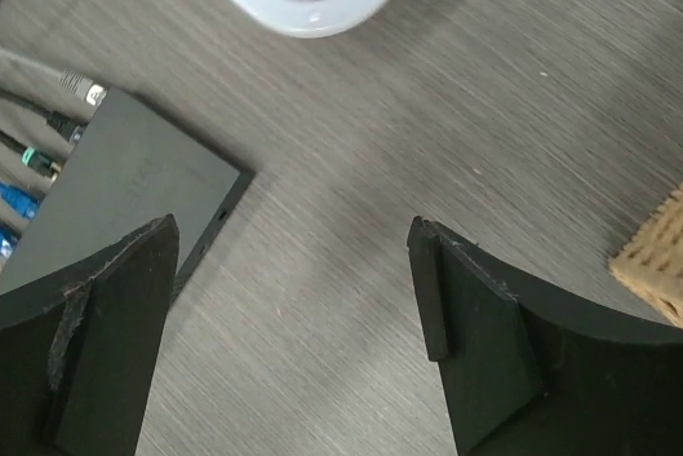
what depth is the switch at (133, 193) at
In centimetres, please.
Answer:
Roughly 29.7 centimeters from the viewpoint.
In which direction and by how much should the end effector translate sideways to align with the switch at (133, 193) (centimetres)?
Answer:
9.7 centimeters to the left, more or less.
